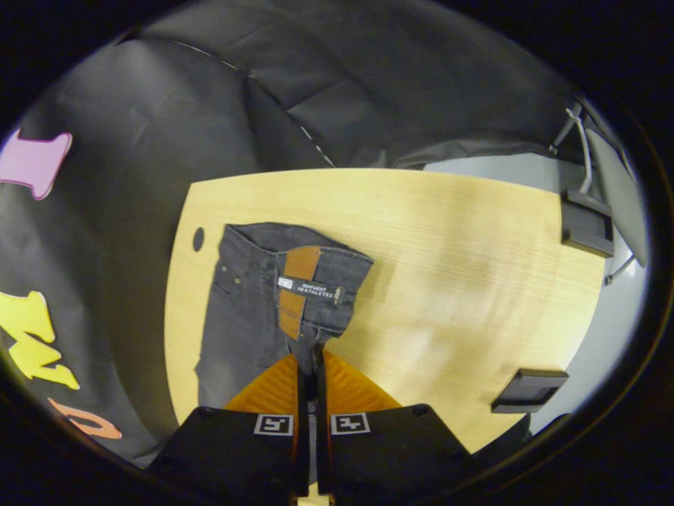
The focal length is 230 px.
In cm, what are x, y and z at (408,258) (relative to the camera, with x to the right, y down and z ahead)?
(7.2, 0.6, 21.8)

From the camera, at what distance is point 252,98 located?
48.1 centimetres

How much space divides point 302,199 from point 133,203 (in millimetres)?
428

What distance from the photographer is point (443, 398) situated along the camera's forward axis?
6.67 inches

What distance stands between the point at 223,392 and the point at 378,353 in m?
0.316

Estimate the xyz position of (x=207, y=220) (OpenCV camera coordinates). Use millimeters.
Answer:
(-264, -79, 406)

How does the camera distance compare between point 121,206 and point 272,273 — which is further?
point 121,206

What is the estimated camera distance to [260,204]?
13.00 inches

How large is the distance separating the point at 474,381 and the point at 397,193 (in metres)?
0.240

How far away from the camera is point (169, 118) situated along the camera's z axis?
1.130 feet

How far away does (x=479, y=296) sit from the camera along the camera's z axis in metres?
0.179

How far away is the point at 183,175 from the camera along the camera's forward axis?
0.458m

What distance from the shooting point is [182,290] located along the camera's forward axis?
43.0 cm

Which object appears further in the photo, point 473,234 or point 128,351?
point 128,351

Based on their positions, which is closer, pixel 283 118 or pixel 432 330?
pixel 432 330

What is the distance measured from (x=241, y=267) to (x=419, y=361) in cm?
27.0

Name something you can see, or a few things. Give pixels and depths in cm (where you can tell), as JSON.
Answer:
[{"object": "table", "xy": [456, 247], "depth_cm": 19.7}, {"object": "waist", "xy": [287, 282]}]

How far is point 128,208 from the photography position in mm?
343
